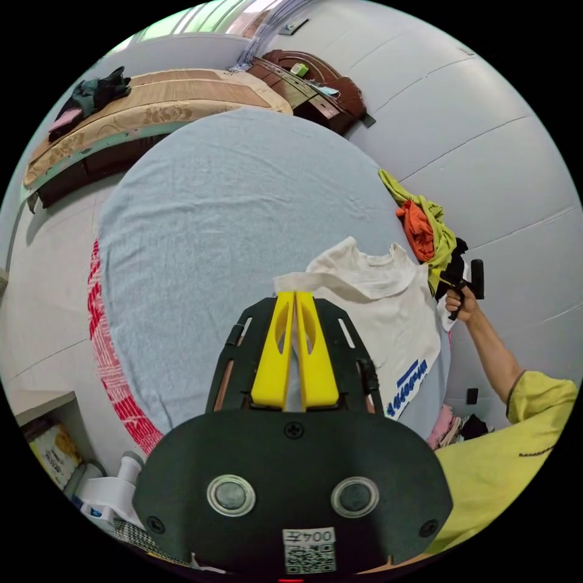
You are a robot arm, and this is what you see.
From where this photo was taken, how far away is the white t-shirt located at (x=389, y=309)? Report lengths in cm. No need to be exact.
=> 40 cm
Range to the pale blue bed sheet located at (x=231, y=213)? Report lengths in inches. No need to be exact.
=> 10 in
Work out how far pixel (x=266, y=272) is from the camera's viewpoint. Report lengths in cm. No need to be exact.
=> 25 cm
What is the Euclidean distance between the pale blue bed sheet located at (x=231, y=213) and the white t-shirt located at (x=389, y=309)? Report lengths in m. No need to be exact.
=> 0.41 m
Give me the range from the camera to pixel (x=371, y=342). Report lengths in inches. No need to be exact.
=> 13 in
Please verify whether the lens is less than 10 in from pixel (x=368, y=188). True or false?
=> False
